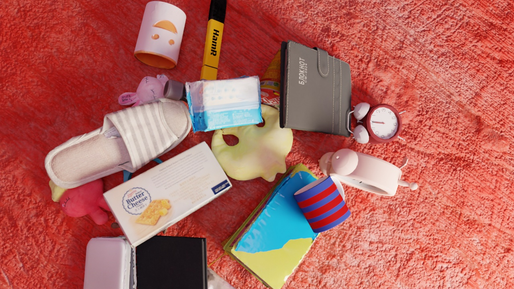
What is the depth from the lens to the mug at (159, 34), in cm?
72.3
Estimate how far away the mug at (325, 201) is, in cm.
67.0
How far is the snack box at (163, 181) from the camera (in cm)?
68.4
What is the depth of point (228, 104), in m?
0.644
